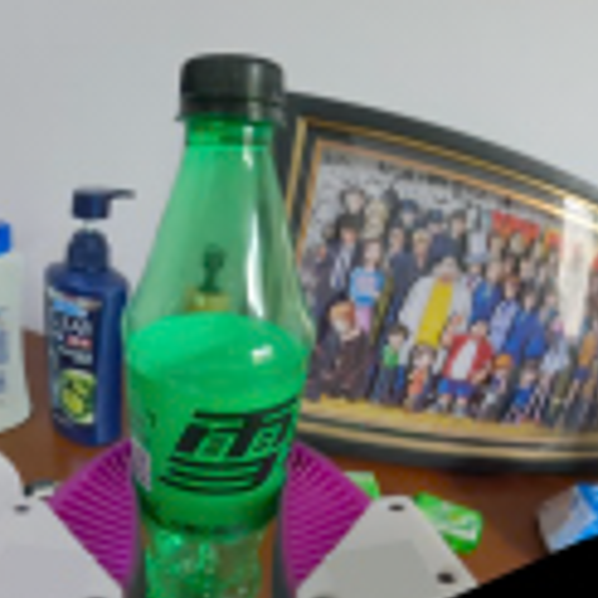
the spot at pixel (x=167, y=85) distance from lens:
16.3 inches
the spot at pixel (x=26, y=226) distance from lens:
18.4 inches
the spot at pixel (x=221, y=328) distance from lens:
3.7 inches
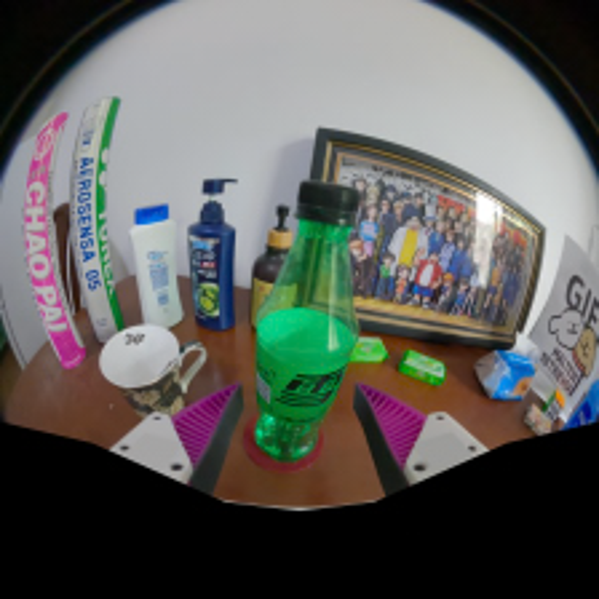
the spot at pixel (x=193, y=183) distance from lens:
17.1 inches
the spot at pixel (x=145, y=397) distance from lens:
6.6 inches
the spot at pixel (x=292, y=367) distance from lens:
4.6 inches
